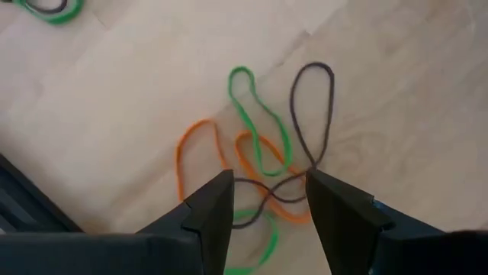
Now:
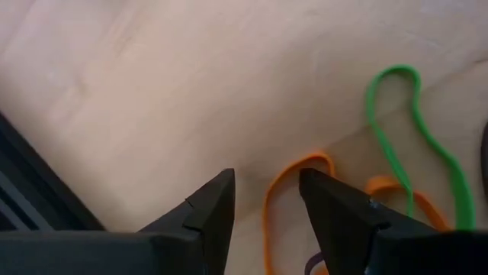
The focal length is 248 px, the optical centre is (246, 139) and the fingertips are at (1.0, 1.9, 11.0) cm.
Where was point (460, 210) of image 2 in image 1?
[286, 145]
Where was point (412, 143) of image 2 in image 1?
[255, 108]
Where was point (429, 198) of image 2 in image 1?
[268, 139]
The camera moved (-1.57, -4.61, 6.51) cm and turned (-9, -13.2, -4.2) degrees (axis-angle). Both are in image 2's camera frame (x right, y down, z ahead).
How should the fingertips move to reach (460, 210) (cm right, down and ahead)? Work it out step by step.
Match in image 1: (286, 145)
Lens distortion: small
Without the rotation = (286, 145) rotated by (9, 13.2, 4.2) degrees = (350, 110)
Parallax in x = 350 - 460 = -110 px
Pixels from centre = 350 - 246 = 104 px
Depth = (focal length * move right - pixels from centre * move ahead) / parallax = (248 * (-1.57) - 104 * 6.51) / (-110) = (-389.36 - 677.04) / (-110) = -1066.4 / (-110) = 9.7 cm
Right of the camera ≈ 8.6 cm
Down from the camera ≈ 2.8 cm
Offset = (right, down, depth) - fingertips = (8.6, 2.8, 9.7) - (1.0, 1.9, 11.0) = (7.6, 0.9, -1.3) cm
Between the fingers? no
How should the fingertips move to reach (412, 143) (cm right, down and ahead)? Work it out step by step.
Match in image 1: (255, 108)
Lens distortion: small
Without the rotation = (255, 108) rotated by (9, 13.2, 4.2) degrees = (319, 68)
Parallax in x = 319 - 412 = -93 px
Pixels from centre = 319 - 246 = 73 px
Depth = (focal length * move right - pixels from centre * move ahead) / parallax = (248 * (-1.57) - 73 * 6.51) / (-93) = (-389.36 - 475.23) / (-93) = -864.59 / (-93) = 9.3 cm
Right of the camera = (x - centre x) * depth / focal length = (412 - 246) * 9.3 / 248 = 6.2 cm
Down from the camera = (y - centre y) * depth / focal length = (143 - 139) * 9.3 / 248 = 0.2 cm
Offset = (right, down, depth) - fingertips = (6.2, 0.2, 9.3) - (1.0, 1.9, 11.0) = (5.2, -1.7, -1.7) cm
Between the fingers? no
